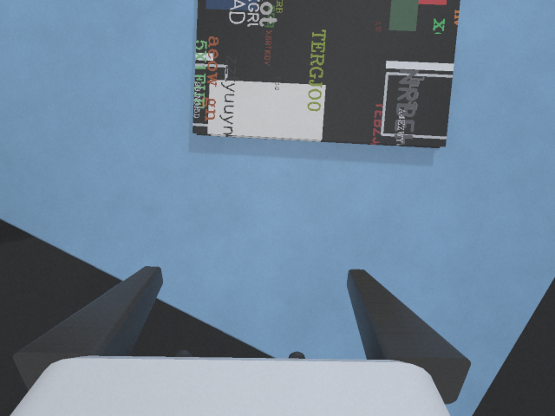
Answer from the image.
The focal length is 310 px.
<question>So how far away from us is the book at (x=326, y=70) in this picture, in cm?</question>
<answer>23.3</answer>
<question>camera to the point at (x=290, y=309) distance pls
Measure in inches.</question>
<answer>10.1</answer>
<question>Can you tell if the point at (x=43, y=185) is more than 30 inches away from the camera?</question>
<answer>No</answer>
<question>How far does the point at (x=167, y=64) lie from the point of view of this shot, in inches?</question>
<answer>9.8</answer>
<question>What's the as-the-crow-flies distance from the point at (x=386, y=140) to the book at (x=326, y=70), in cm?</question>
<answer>6.9</answer>
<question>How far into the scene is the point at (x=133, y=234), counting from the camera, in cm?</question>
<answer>26.0</answer>
